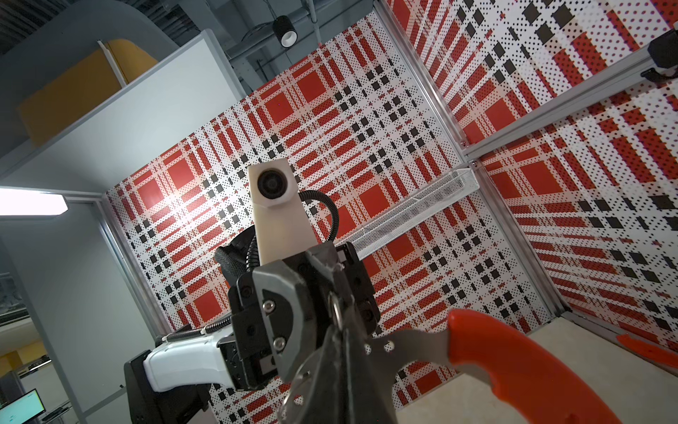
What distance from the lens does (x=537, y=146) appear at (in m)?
0.47

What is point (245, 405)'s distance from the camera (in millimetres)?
716

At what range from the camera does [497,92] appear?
1.589ft

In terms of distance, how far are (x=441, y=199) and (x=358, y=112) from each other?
0.34 meters

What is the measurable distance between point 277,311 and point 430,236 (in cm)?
62.4

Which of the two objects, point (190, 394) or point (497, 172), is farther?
point (497, 172)

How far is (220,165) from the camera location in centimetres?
73.9

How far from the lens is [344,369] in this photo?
0.236 ft

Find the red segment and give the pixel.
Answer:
(514, 366)

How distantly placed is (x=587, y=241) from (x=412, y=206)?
36.1 centimetres

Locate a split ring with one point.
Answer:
(335, 308)

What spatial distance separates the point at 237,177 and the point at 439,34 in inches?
25.63

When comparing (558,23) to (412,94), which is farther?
(412,94)

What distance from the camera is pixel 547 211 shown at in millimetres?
536

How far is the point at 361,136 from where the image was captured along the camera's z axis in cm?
71.3

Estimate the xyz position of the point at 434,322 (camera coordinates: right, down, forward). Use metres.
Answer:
(0.266, 0.314, 0.691)

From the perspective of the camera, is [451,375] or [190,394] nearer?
[190,394]

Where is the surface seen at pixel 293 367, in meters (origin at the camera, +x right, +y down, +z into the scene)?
(-0.028, 0.084, 0.134)

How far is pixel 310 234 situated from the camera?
18.7 cm
